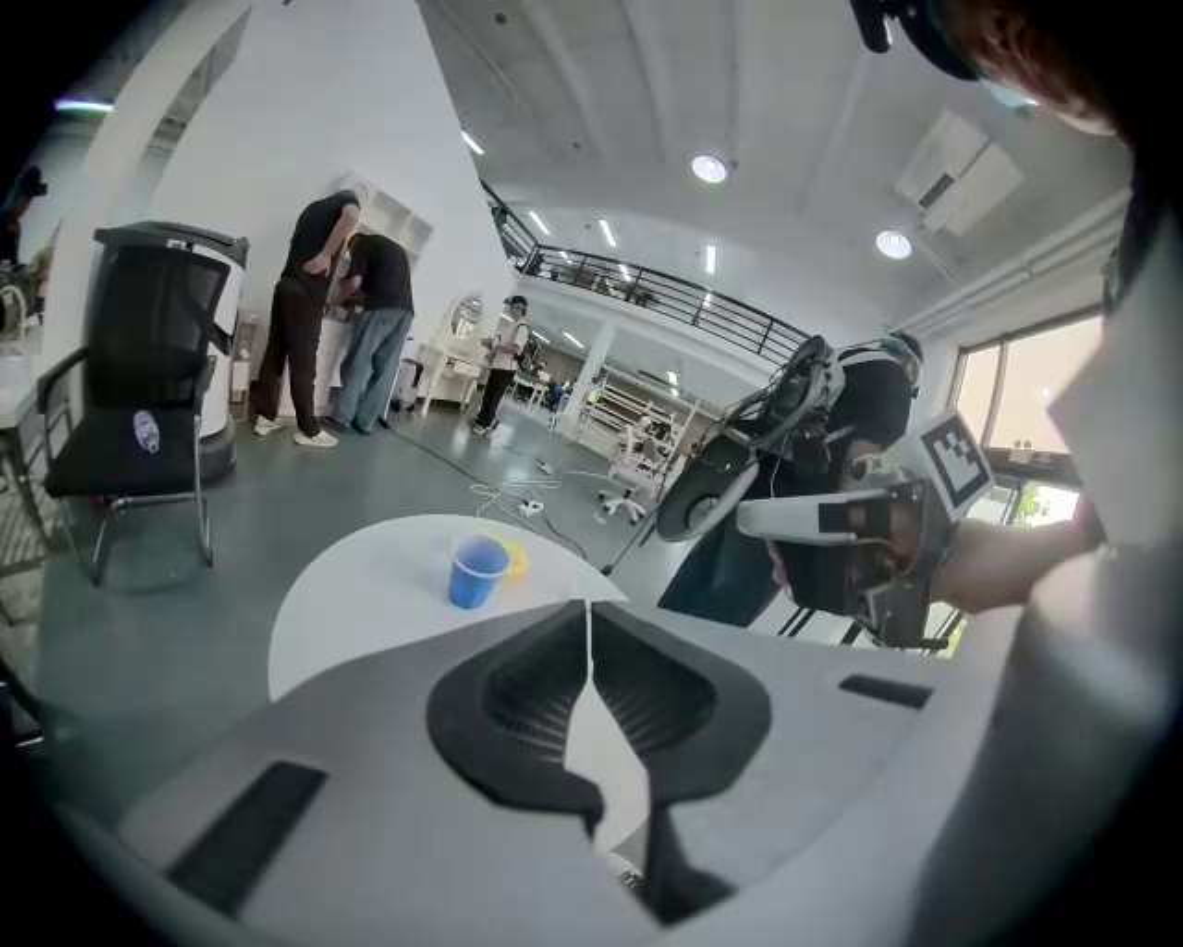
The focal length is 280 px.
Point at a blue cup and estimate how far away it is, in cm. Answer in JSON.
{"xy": [477, 557], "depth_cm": 32.7}
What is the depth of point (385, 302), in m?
1.431
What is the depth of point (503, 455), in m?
2.880
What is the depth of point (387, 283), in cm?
139.8
